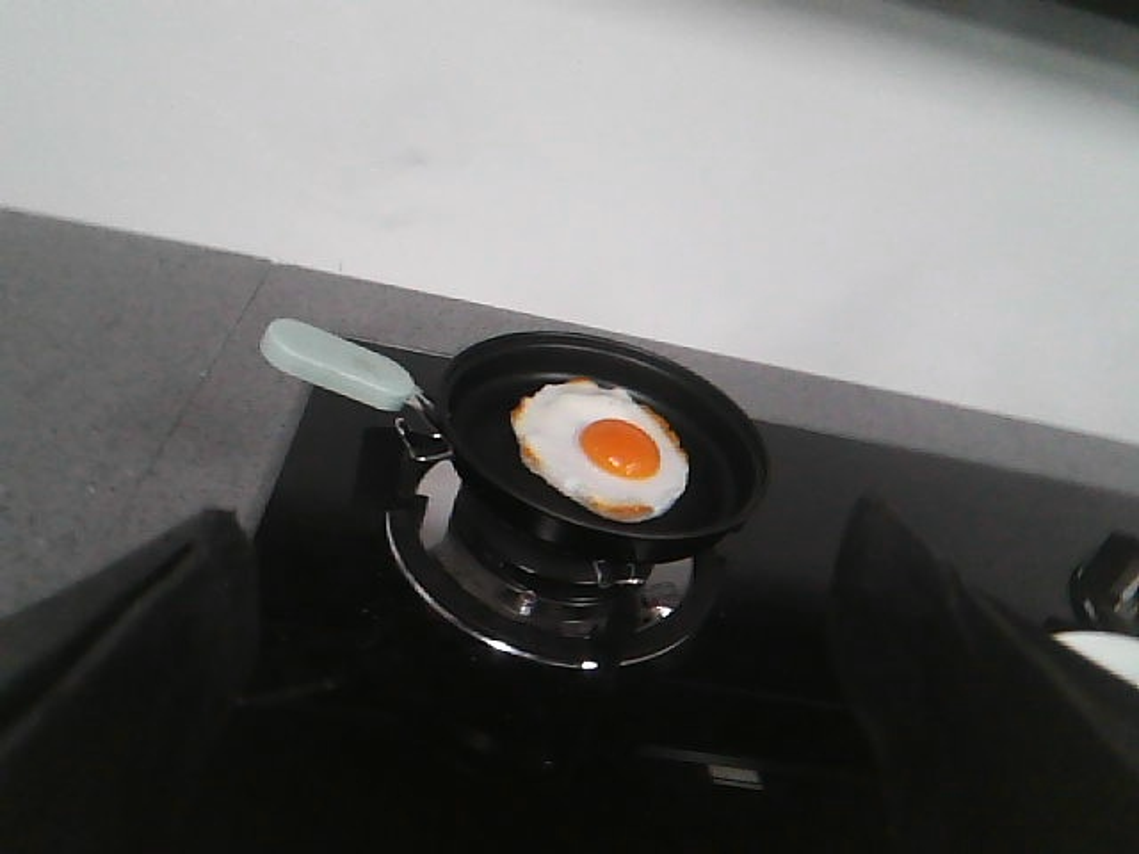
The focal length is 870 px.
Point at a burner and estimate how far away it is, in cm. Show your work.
Pixel: (540, 604)
Edge pixels: (387, 527), (693, 631)
Size in pixels = √((693 - 387)² + (631 - 527)²) = 323 px
Physical size ≈ 15.9 cm
Distance = focal length · physical size / size in pixels = 870 · 15.9 / 323 = 42.8 cm
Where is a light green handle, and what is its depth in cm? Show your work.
Pixel: (310, 354)
Edge pixels: (263, 334), (411, 397)
Size in pixels = √((411 - 263)² + (397 - 334)²) = 161 px
Physical size ≈ 6.4 cm
Distance = focal length · physical size / size in pixels = 870 · 6.4 / 161 = 34.6 cm
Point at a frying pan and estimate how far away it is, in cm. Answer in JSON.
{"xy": [504, 369], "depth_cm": 46.2}
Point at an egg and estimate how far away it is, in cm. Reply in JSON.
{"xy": [598, 445], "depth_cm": 41.9}
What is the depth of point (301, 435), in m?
0.492
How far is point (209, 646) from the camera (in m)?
0.086
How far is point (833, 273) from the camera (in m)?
0.692
